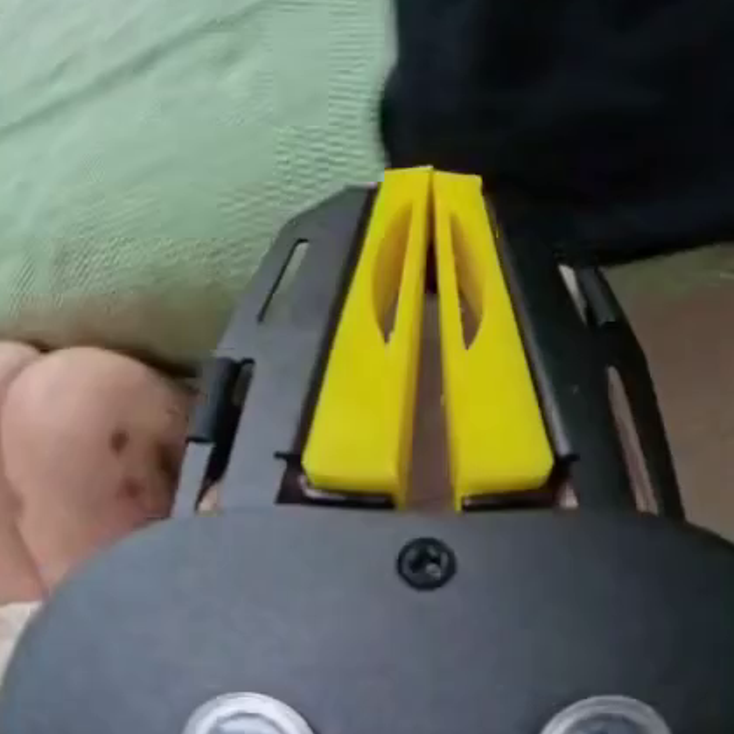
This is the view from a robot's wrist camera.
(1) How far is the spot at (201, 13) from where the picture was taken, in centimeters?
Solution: 35.9 centimeters.
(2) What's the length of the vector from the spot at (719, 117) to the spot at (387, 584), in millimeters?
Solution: 266 millimeters.
